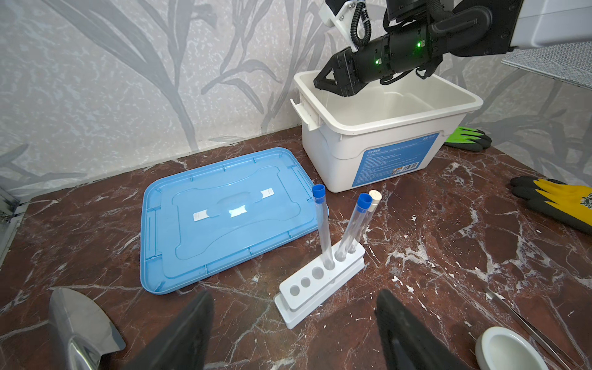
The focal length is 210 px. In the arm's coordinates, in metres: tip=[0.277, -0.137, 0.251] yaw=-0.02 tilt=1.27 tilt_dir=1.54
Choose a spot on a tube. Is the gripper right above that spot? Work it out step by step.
Tube: at (319, 188)
Where the gripper would land: below the image
Gap right in the image ~ 0.035 m
Gap up in the image ~ 0.149 m
Image right, in the arm's axes = (cos(yaw), sin(yaw)) = (cos(-0.02), sin(-0.02)) = (1.000, -0.020)
Image up, in the arm's axes = (-sin(yaw), cos(yaw)) = (0.020, 1.000)
Move = gap right * image right + gap up * image up = 0.035 * (1.000, -0.020) + 0.149 * (0.020, 1.000) = (0.038, 0.148) m
New position = tip + move = (0.277, -0.137) + (0.038, 0.148) = (0.315, 0.011) m
Length of the move = sqrt(0.038**2 + 0.148**2) = 0.153 m
Lined up (within 0.02 m)? 0.153 >= 0.02, so no
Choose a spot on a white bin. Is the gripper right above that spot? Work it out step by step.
White bin: at (375, 135)
Where the gripper would land: below the image
Gap right in the image ~ 0.145 m
Gap up in the image ~ 0.280 m
Image right, in the arm's axes = (cos(yaw), sin(yaw)) = (cos(-0.02), sin(-0.02)) = (1.000, -0.020)
Image up, in the arm's axes = (-sin(yaw), cos(yaw)) = (0.020, 1.000)
Move = gap right * image right + gap up * image up = 0.145 * (1.000, -0.020) + 0.280 * (0.020, 1.000) = (0.151, 0.277) m
New position = tip + move = (0.277, -0.137) + (0.151, 0.277) = (0.428, 0.140) m
Length of the move = sqrt(0.151**2 + 0.277**2) = 0.315 m
Lined up (within 0.02 m)? 0.315 >= 0.02, so no
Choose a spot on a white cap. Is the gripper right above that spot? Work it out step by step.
White cap: at (375, 194)
Where the gripper would land: below the image
Gap right in the image ~ 0.100 m
Gap up in the image ~ 0.137 m
Image right, in the arm's axes = (cos(yaw), sin(yaw)) = (cos(-0.02), sin(-0.02)) = (1.000, -0.020)
Image up, in the arm's axes = (-sin(yaw), cos(yaw)) = (0.020, 1.000)
Move = gap right * image right + gap up * image up = 0.100 * (1.000, -0.020) + 0.137 * (0.020, 1.000) = (0.103, 0.135) m
New position = tip + move = (0.277, -0.137) + (0.103, 0.135) = (0.380, -0.002) m
Length of the move = sqrt(0.103**2 + 0.135**2) = 0.170 m
Lined up (within 0.02 m)? 0.170 >= 0.02, so no
